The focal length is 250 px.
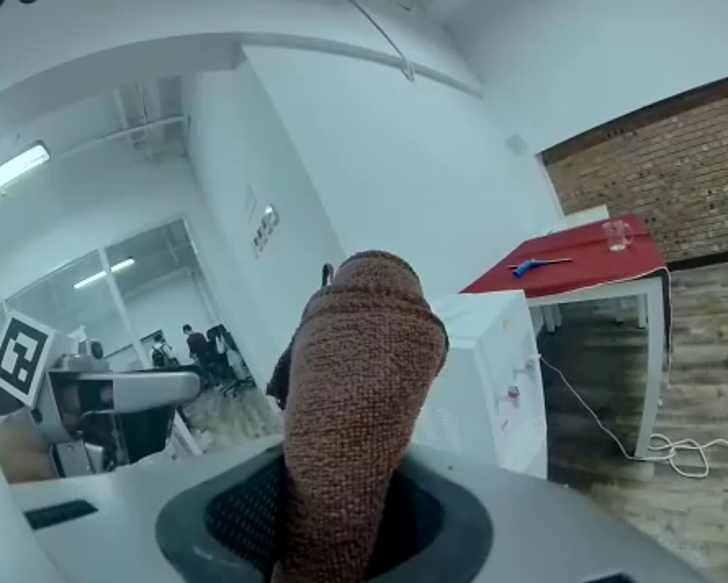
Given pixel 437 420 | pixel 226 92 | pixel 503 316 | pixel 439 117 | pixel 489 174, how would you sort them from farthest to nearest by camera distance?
pixel 489 174, pixel 439 117, pixel 226 92, pixel 437 420, pixel 503 316

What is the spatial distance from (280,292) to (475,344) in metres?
1.268

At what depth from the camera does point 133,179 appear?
176.7cm

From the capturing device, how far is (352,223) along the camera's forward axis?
851mm

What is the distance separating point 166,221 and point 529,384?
2.889 m

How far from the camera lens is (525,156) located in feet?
6.690

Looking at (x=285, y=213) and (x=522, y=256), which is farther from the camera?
(x=522, y=256)

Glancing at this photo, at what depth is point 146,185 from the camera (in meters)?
1.851

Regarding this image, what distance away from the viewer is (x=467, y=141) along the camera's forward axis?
1530 mm

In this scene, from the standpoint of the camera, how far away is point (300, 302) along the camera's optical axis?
4.197 feet

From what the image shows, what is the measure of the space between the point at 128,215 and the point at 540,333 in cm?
376.6

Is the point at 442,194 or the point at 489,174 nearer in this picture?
the point at 442,194

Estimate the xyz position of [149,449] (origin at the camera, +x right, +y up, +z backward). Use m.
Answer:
(-0.191, -0.142, -0.146)

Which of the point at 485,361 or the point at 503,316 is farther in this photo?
the point at 503,316

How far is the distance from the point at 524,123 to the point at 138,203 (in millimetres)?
3762

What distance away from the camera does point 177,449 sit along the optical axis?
1664 millimetres

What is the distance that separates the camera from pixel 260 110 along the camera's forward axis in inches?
32.96

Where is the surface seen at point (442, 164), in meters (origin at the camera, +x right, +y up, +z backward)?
(0.435, 0.686, -1.272)

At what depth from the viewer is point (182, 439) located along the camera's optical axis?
1.718 m

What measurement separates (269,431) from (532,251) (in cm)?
244.0

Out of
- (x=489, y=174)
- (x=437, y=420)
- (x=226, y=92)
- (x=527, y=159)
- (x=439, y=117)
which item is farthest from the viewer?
(x=527, y=159)

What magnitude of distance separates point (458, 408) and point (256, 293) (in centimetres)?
189.8

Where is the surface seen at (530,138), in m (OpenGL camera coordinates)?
(1.585, 1.431, -1.960)
